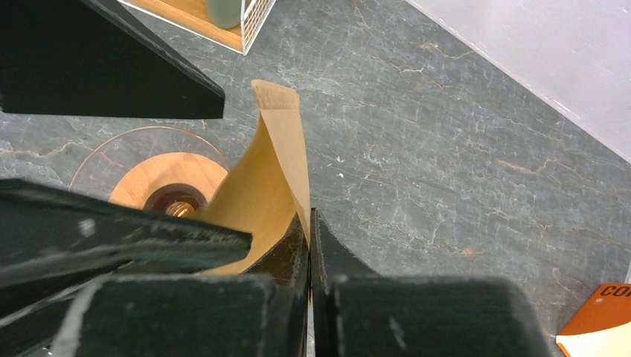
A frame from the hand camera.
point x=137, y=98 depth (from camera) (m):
0.110
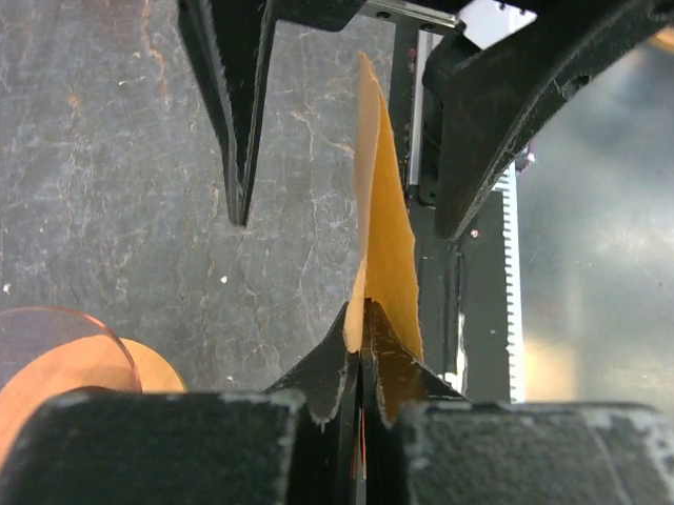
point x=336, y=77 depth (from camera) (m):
0.586
